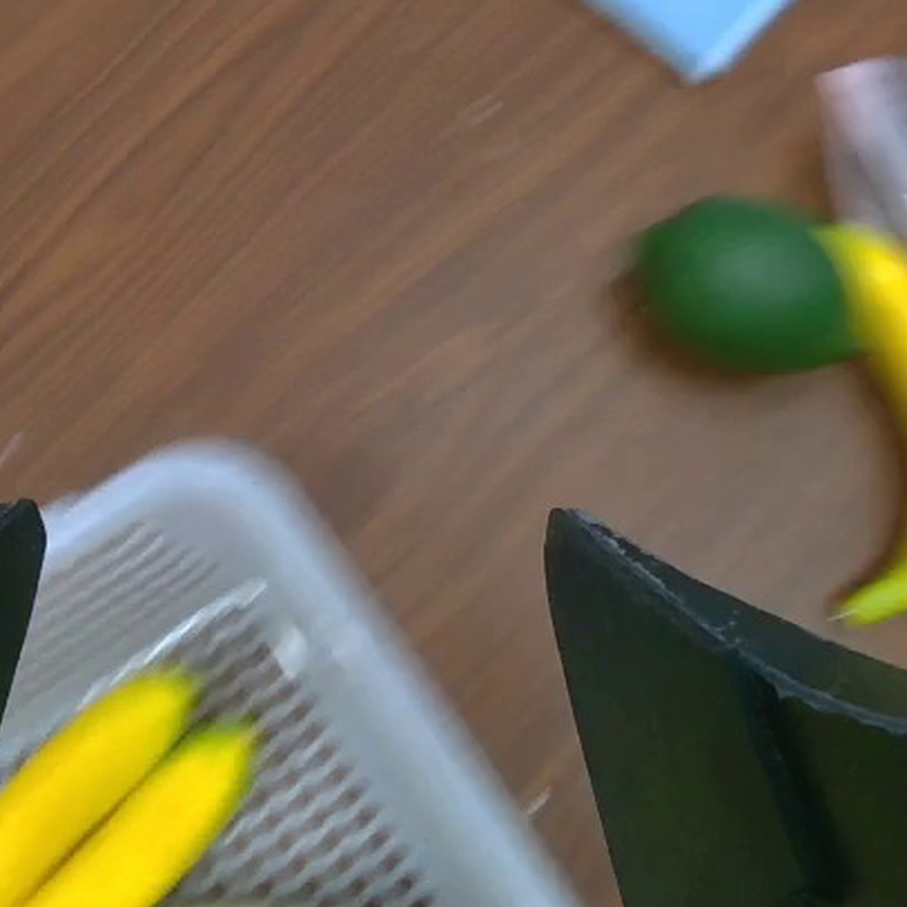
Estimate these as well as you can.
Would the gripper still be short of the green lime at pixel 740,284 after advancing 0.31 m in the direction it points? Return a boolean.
False
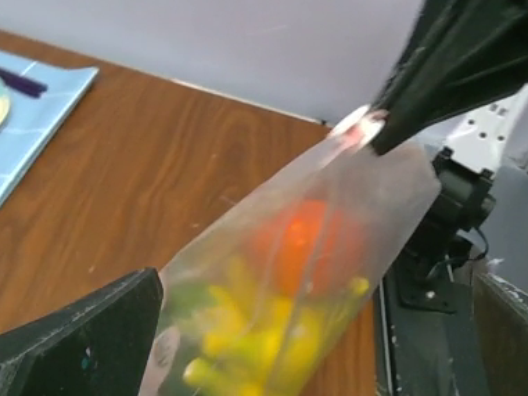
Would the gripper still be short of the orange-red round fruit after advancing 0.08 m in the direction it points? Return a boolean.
False
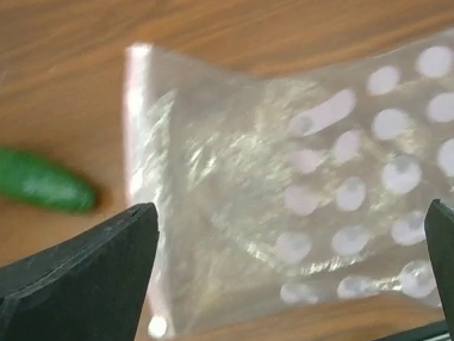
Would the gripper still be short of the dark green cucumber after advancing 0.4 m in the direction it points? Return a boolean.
False
